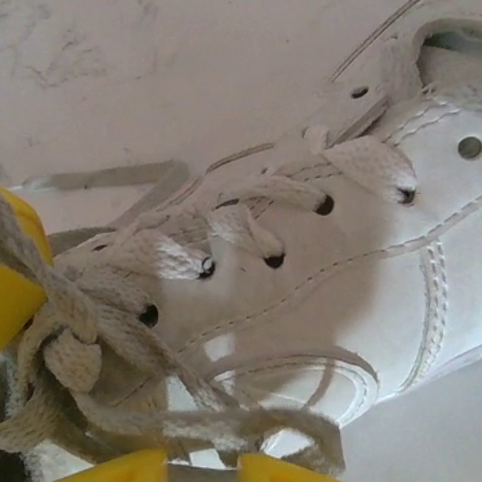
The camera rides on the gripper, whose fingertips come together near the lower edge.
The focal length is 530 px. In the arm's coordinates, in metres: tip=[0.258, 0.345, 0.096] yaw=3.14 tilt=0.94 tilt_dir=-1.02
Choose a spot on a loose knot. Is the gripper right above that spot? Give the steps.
Loose knot: at (74, 351)
Going straight down, the gripper lands at: (211, 477)
Error right in the image ≈ -0.008 m
Error up in the image ≈ 0.020 m
Image right, in the arm's axes = (cos(yaw), sin(yaw)) = (cos(3.14), sin(3.14)) = (-1.000, 0.002)
Image up, in the arm's axes = (-sin(yaw), cos(yaw)) = (-0.002, -1.000)
Move = error right · image right + error up · image up = -0.008 · (-1.000, 0.002) + 0.020 · (-0.002, -1.000) = (0.008, -0.020) m
Goal = tip + move = (0.258, 0.345) + (0.008, -0.020) = (0.266, 0.325) m
Length of the move = √(0.008² + (-0.020)²) = 0.022 m
Lined up (within 0.02 m)? 0.022 ≥ 0.02, so no
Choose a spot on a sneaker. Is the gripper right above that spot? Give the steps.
Sneaker: at (470, 257)
Going straight down, the gripper lands at: (211, 477)
Error right in the image ≈ 0.045 m
Error up in the image ≈ 0.038 m
Image right, in the arm's axes = (cos(yaw), sin(yaw)) = (cos(3.14), sin(3.14)) = (-1.000, 0.002)
Image up, in the arm's axes = (-sin(yaw), cos(yaw)) = (-0.002, -1.000)
Move = error right · image right + error up · image up = 0.045 · (-1.000, 0.002) + 0.038 · (-0.002, -1.000) = (-0.045, -0.038) m
Goal = tip + move = (0.258, 0.345) + (-0.045, -0.038) = (0.213, 0.307) m
Length of the move = √((-0.045)² + (-0.038)²) = 0.059 m
Lined up (within 0.02 m)? 0.059 ≥ 0.02, so no
